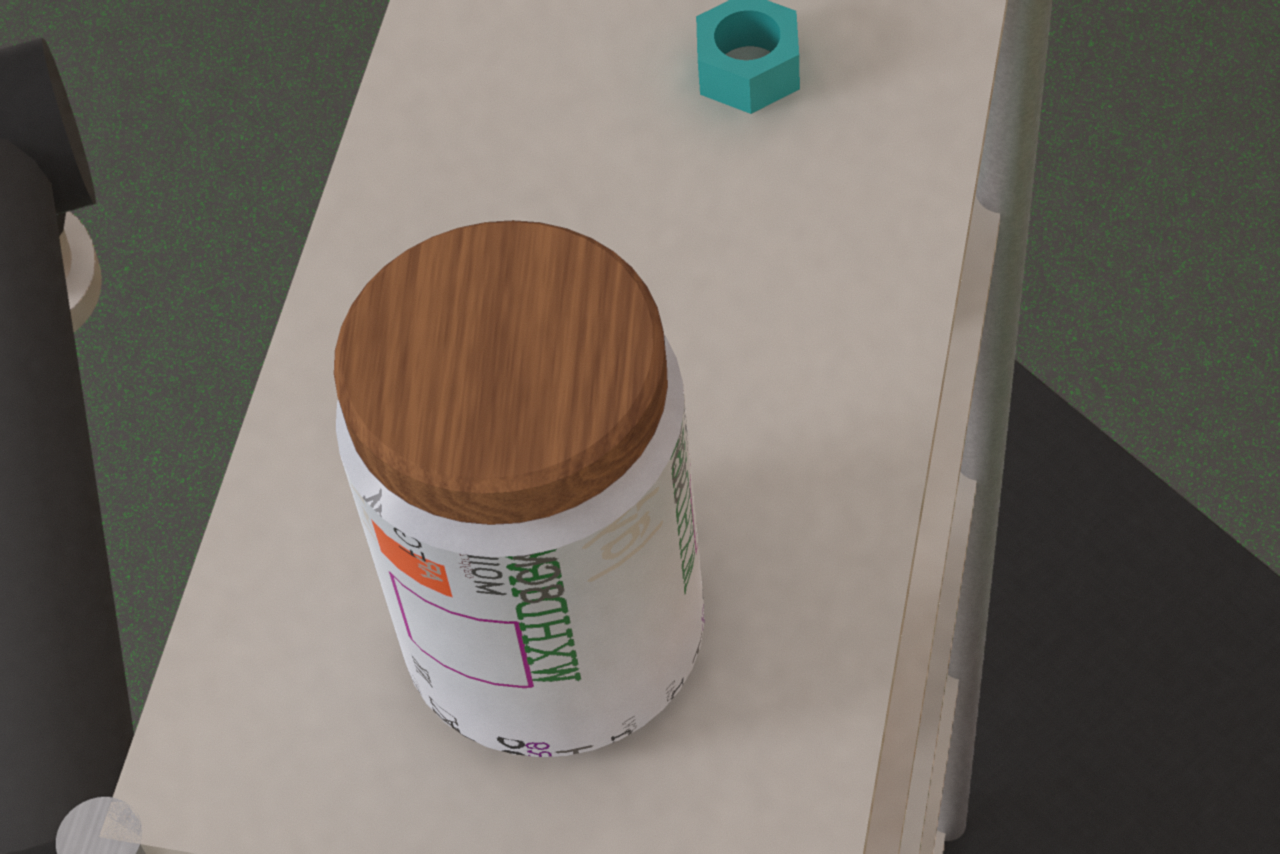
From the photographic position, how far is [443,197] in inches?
24.29

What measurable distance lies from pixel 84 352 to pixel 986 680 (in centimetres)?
141.3

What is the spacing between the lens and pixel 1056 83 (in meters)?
2.577

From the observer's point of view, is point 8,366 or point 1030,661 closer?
point 8,366

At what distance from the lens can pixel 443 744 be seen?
53.3 centimetres

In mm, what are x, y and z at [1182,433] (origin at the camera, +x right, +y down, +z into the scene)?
(515, 6, 2329)

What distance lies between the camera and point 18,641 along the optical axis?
2.750ft

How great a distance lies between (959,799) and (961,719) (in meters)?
0.089

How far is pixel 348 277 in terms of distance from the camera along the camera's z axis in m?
0.605

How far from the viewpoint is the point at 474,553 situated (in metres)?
0.453

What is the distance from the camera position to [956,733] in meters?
1.135

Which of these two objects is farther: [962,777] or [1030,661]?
[1030,661]

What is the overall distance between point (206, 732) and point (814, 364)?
16.5cm

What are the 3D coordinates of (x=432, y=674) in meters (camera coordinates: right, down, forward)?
(-0.043, 0.051, 0.510)

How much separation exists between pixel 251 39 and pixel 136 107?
0.148m

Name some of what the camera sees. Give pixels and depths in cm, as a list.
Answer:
- jar [524,484]: 43.9 cm

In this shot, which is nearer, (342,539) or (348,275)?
(342,539)

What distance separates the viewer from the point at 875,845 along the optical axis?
692 mm
